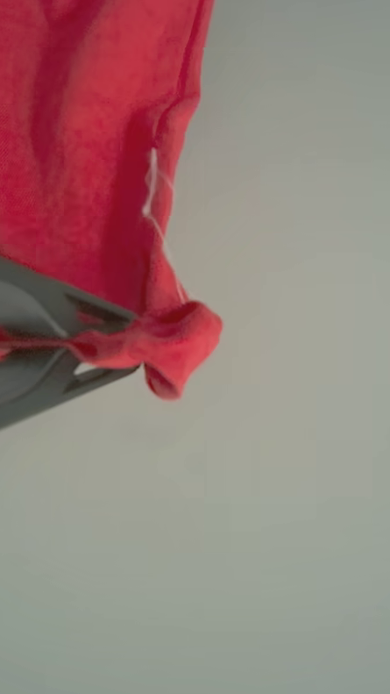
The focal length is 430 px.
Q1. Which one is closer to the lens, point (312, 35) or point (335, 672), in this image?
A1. Point (335, 672).

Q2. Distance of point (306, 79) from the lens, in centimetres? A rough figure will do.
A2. Roughly 45 centimetres.

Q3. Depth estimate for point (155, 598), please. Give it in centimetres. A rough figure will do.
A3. Roughly 34 centimetres.

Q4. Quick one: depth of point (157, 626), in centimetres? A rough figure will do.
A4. Roughly 34 centimetres.

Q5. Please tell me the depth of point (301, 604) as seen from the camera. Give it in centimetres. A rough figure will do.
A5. Roughly 32 centimetres.

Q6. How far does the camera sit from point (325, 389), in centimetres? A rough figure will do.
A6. Roughly 36 centimetres.

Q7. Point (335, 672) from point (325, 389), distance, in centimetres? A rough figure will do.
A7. Roughly 20 centimetres.

